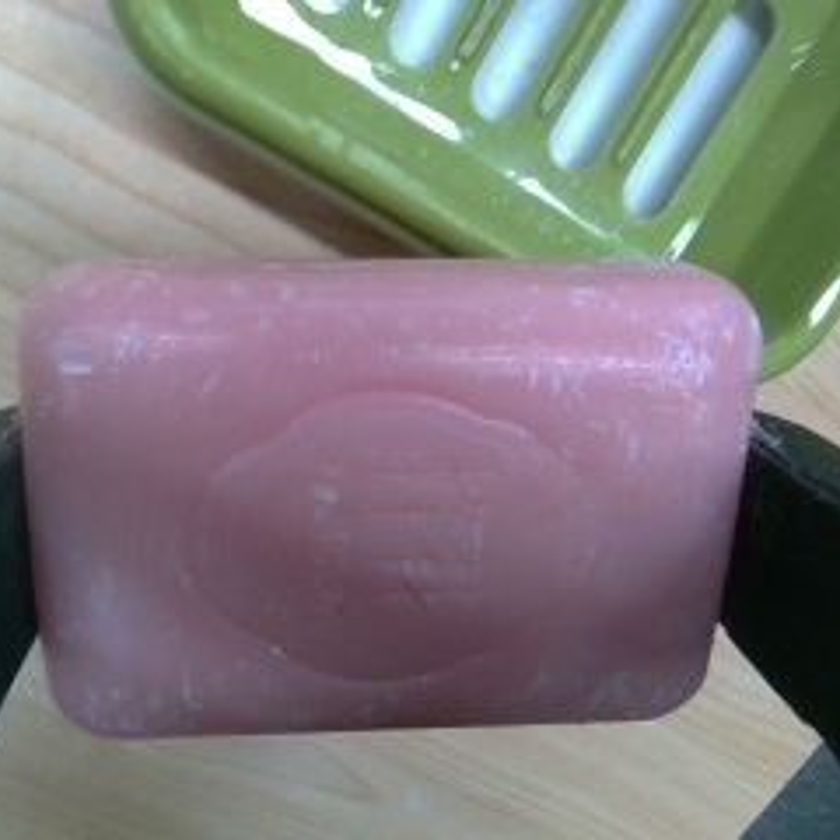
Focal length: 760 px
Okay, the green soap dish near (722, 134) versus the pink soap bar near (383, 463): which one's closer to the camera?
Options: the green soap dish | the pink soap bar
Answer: the pink soap bar
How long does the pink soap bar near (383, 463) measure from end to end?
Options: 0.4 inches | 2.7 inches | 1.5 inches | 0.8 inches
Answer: 2.7 inches
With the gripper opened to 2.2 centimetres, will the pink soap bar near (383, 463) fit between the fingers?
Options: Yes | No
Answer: No
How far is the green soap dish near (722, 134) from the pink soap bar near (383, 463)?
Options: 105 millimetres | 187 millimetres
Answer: 105 millimetres
